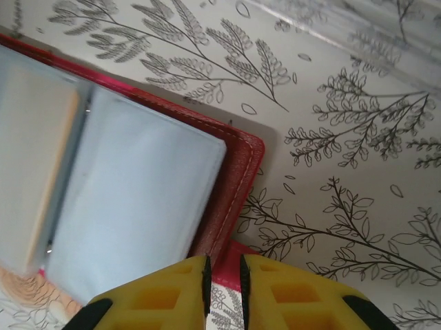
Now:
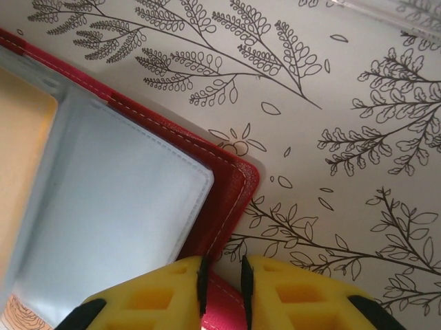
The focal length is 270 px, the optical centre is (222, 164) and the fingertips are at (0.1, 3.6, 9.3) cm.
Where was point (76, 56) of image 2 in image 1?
[89, 55]
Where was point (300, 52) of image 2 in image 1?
[274, 65]
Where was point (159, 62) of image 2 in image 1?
[160, 65]
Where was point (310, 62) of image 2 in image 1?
[281, 74]
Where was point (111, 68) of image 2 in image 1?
[119, 67]
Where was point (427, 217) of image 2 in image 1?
[366, 201]
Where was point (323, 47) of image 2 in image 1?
[292, 63]
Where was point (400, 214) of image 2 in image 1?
[346, 199]
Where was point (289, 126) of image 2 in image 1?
[262, 124]
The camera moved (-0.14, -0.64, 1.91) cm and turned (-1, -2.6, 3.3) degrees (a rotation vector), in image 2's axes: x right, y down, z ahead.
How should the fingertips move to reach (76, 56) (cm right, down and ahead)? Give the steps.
In image 1: (89, 55)
Lens distortion: small
With the camera's turn undone = (89, 55) rotated by (1, 2.6, -3.3) degrees = (97, 59)
Disparity in x = 97 − 76 = 21 px
Pixels from centre = 97 − 222 = -125 px
Depth = (focal length × move right − pixels from centre × move ahead) / disparity = (270 × (-0.14) − (-125) × 1.91) / 21 = (-37.8 − (-238.75)) / 21 = 200.95 / 21 = 9.6 cm
Right of the camera = (x − centre x) × depth / focal length = (76 − 222) × 9.6 / 270 = -5.2 cm
Down from the camera = (y − centre y) × depth / focal length = (56 − 164) × 9.6 / 270 = -3.8 cm
Offset = (right, down, depth) − fingertips = (-5.2, -3.8, 9.6) − (0.1, 3.6, 9.3) = (-5.3, -7.4, 0.3) cm
Between the fingers? no
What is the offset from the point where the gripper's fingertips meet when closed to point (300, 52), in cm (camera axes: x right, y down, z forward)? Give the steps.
In image 1: (274, 65)
Lens distortion: small
With the camera's turn undone = (274, 65) rotated by (1, 2.6, -3.3) degrees = (281, 55)
Disparity in x = 281 − 300 = -19 px
Pixels from centre = 281 − 222 = 59 px
Depth = (focal length × move right − pixels from centre × move ahead) / disparity = (270 × (-0.14) − 59 × 1.91) / (-19) = (-37.8 − 112.69) / (-19) = -150.49 / (-19) = 7.9 cm
Right of the camera = (x − centre x) × depth / focal length = (300 − 222) × 7.9 / 270 = 2.3 cm
Down from the camera = (y − centre y) × depth / focal length = (52 − 164) × 7.9 / 270 = -3.3 cm
Offset = (right, down, depth) − fingertips = (2.3, -3.3, 7.9) − (0.1, 3.6, 9.3) = (2.2, -6.9, -1.4) cm
Between the fingers? no
